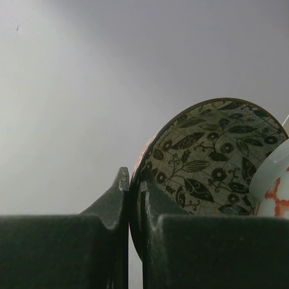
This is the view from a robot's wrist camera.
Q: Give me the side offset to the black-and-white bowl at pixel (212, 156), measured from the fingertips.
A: 57 mm right
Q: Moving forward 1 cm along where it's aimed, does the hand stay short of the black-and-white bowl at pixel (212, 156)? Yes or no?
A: yes
